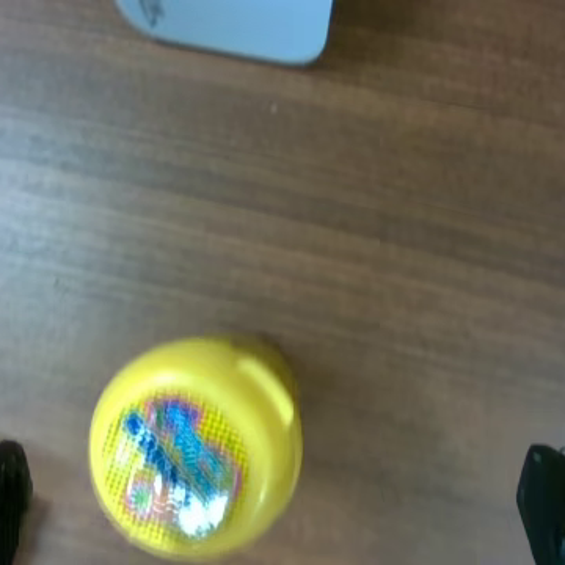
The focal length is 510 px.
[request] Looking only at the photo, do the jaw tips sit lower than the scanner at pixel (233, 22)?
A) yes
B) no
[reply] A)
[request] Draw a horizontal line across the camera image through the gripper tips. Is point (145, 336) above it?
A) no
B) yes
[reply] B)
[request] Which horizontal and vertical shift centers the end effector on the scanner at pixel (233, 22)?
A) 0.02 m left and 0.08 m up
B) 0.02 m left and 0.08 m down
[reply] A)
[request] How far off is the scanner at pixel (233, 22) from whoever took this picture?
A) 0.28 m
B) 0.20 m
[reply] B)
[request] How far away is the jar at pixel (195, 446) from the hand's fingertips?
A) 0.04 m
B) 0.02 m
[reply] A)
